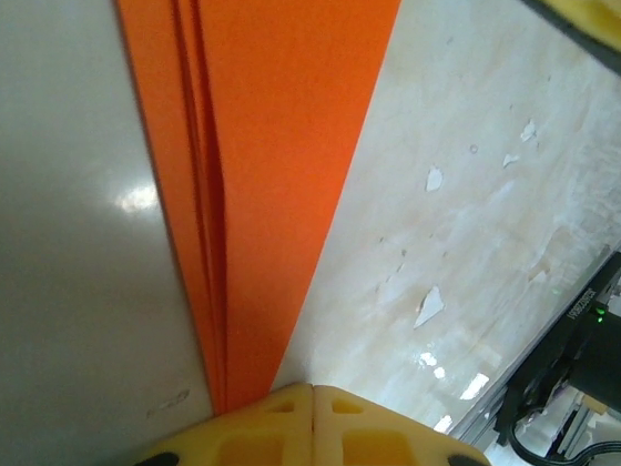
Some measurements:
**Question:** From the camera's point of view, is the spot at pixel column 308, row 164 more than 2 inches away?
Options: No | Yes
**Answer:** Yes

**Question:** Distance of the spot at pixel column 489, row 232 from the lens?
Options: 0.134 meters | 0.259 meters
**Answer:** 0.134 meters

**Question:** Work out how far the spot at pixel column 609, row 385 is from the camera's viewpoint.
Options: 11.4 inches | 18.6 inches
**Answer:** 11.4 inches

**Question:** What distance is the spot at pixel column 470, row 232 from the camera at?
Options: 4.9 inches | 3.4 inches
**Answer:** 4.9 inches

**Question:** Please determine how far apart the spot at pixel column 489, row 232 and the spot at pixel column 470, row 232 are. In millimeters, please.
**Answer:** 14 millimeters

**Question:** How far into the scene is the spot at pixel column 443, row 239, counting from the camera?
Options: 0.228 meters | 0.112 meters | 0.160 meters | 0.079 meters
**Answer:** 0.112 meters

